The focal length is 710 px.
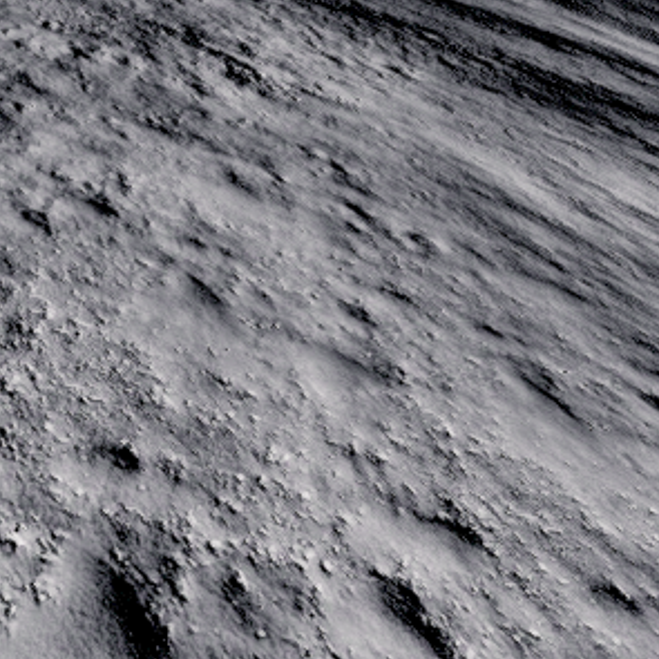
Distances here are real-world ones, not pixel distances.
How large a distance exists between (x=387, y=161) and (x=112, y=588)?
12603 millimetres

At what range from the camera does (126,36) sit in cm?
1908

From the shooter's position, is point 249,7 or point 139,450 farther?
point 249,7

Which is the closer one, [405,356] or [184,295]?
[184,295]

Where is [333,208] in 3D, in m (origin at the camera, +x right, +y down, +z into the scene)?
(0.06, -2.13, 12.13)

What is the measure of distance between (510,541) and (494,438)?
4.66 feet

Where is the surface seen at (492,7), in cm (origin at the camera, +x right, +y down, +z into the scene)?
(1327, -2624, 5527)

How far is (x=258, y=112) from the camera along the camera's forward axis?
52.7 ft

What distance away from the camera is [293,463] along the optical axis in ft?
20.8

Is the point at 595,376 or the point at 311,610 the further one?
the point at 595,376

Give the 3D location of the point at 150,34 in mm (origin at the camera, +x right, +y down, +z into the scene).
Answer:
(-5480, -9052, 20328)

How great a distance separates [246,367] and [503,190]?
11.4m

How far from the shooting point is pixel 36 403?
5.81 meters

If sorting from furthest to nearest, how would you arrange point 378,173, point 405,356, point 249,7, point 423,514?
point 249,7 → point 378,173 → point 405,356 → point 423,514

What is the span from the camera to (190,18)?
2467 centimetres

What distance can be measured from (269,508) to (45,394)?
203 cm

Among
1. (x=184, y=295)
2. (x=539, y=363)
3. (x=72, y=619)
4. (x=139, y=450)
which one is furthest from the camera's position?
(x=539, y=363)

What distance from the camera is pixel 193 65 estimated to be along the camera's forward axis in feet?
60.0

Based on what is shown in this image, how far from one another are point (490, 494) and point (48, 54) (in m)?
13.5

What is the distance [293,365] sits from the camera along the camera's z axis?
7623mm

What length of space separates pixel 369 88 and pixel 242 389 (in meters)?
18.3

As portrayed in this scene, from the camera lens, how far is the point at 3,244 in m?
7.59

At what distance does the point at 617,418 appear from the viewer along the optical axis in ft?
30.0
